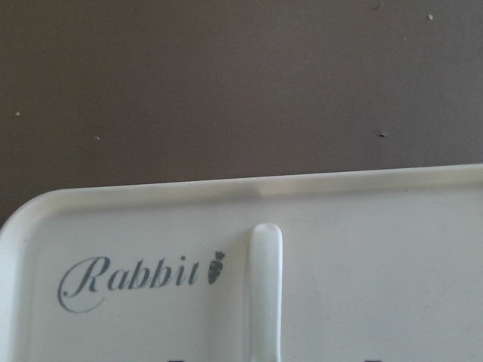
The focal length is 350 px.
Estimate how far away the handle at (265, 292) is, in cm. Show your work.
True size ~ 1.6 cm
Opposite edges: (250, 292), (281, 292)
Apparent size = 281 - 250 = 31 px
Distance from the camera = focal length * true size / apparent size = 350 * 1.6 / 31 = 18.1 cm
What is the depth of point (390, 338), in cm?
18.0
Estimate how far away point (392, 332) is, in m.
0.181
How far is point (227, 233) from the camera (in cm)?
19.3
